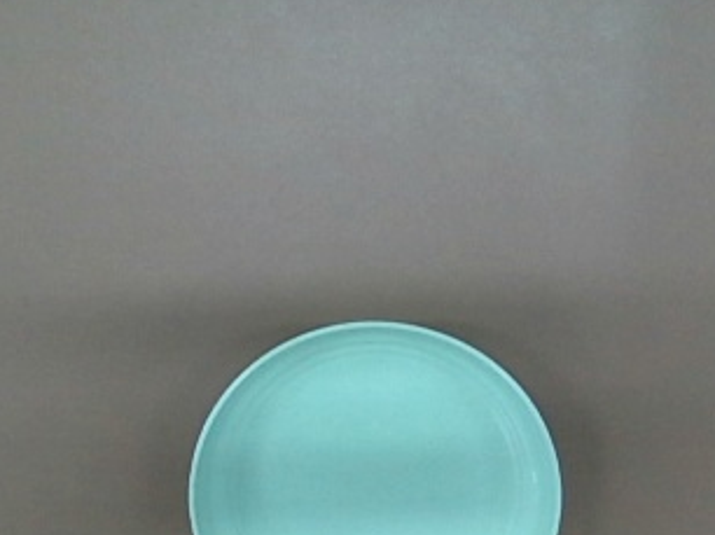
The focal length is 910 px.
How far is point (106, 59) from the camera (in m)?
0.463
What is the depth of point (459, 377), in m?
0.485
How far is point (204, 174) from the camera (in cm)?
47.4
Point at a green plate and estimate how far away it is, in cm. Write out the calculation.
Location: (377, 498)
Edges: (190, 497), (559, 497)
Apparent span = 559 − 190 = 369 px
Real span ≈ 19.6 cm
Distance = focal length × real span ÷ apparent span = 910 × 19.6 ÷ 369 = 48.3 cm
